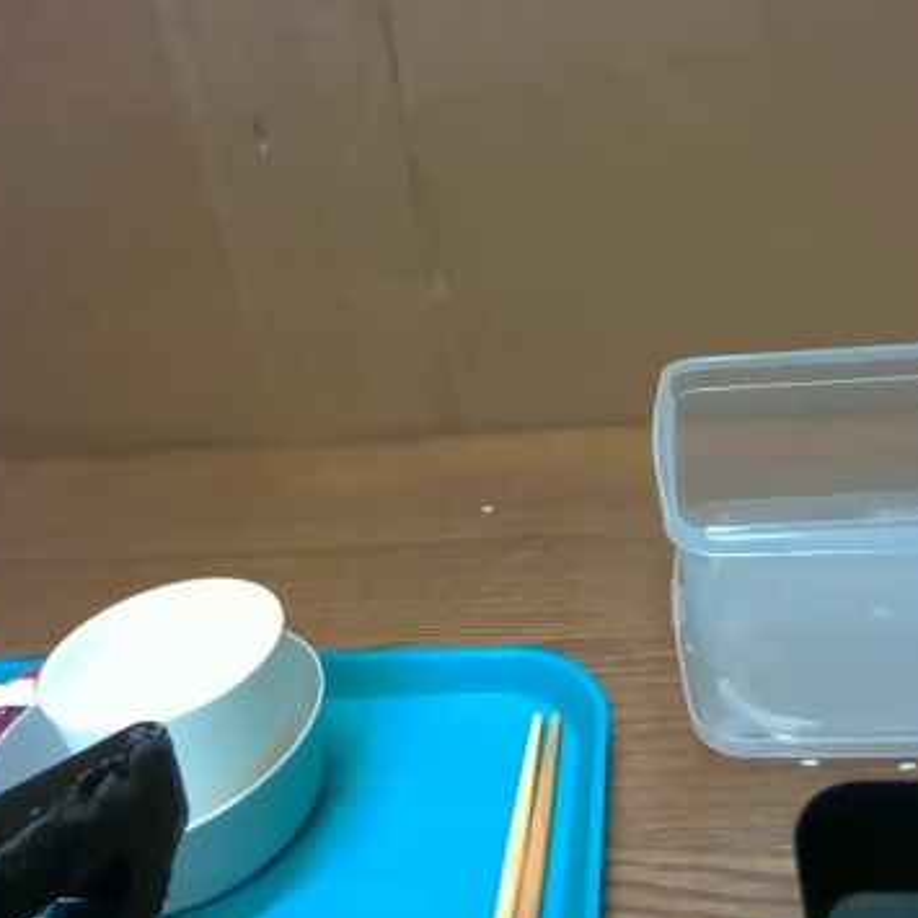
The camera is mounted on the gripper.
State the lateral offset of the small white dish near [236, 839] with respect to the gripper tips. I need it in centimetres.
left: 11.6cm

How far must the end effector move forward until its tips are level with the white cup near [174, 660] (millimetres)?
160mm

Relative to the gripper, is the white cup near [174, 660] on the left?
yes

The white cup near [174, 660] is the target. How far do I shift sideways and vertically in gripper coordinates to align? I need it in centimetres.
left: 13.9cm, down: 11.0cm

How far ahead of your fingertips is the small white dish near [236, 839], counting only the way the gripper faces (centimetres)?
13.2cm

